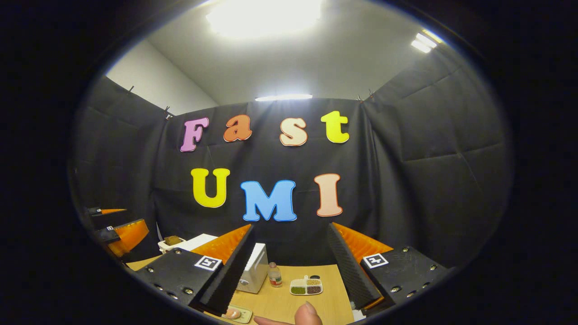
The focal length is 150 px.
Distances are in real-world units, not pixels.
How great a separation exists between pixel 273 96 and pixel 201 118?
2049 millimetres

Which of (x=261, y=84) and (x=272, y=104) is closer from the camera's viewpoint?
(x=272, y=104)

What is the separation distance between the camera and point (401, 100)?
0.560m

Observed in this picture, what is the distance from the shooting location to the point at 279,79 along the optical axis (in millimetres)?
2067

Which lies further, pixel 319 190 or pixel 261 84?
pixel 261 84

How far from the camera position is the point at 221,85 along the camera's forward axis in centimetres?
205.1

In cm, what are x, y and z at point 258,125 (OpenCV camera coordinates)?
(-21.2, -31.1, 92.8)

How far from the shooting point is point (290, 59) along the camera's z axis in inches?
61.35

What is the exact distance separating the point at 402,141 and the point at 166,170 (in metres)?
1.623

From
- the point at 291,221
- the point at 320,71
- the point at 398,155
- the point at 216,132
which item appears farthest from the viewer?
the point at 320,71

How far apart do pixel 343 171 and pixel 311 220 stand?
14.62 inches

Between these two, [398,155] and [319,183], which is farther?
[319,183]

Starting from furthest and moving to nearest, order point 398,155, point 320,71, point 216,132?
point 320,71 > point 216,132 > point 398,155

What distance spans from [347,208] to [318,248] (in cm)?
31.6

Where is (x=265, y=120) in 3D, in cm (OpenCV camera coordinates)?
(-16.9, -35.6, 94.3)

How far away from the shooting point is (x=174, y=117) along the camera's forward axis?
39.71 inches

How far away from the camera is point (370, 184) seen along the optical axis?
0.734 m

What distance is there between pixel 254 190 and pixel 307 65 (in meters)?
2.148

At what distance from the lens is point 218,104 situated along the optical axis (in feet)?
8.921

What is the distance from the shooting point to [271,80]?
6.882 ft

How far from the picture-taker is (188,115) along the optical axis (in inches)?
39.22

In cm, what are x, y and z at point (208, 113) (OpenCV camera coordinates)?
(-67.0, -48.9, 98.7)

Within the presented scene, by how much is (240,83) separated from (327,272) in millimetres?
3020
